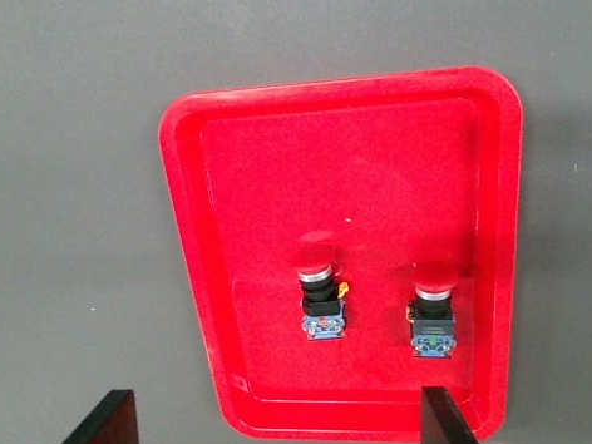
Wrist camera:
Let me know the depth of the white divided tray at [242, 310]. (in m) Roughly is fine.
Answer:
no white divided tray visible
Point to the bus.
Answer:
no bus in view
will need to grip the red tray at [333, 168], how wide is it
(in m) Roughly is fine.
Answer:
0.27 m
